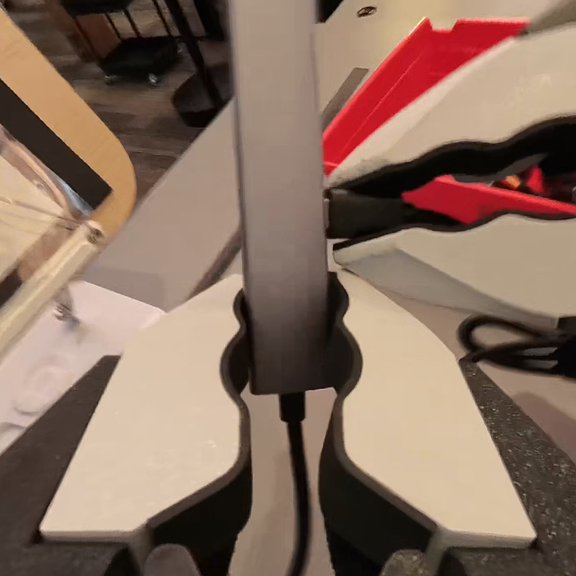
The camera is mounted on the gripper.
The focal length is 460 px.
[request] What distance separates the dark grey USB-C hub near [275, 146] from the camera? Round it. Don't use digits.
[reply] Eleven centimetres.
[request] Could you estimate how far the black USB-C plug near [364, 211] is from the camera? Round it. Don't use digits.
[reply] Twelve centimetres.
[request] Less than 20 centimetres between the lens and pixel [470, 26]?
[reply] No.
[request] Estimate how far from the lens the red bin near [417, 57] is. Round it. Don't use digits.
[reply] Forty-eight centimetres.
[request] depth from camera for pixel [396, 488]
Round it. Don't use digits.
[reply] Seven centimetres.
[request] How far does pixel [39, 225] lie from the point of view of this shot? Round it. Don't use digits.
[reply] Thirty-two centimetres.
